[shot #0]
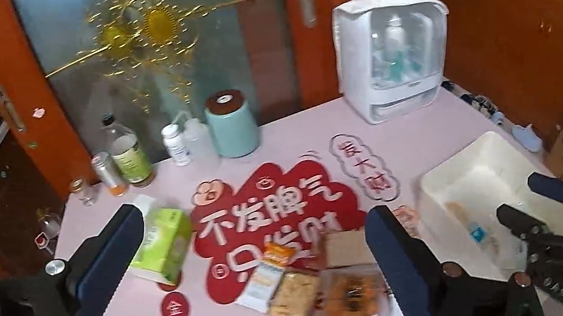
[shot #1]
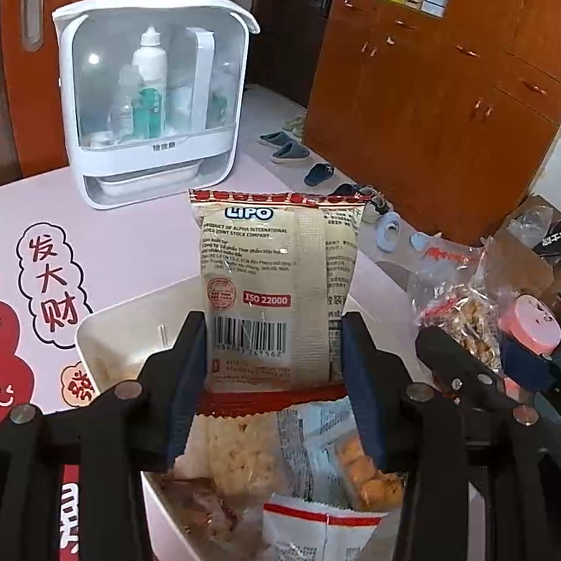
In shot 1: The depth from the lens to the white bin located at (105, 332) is 30 cm.
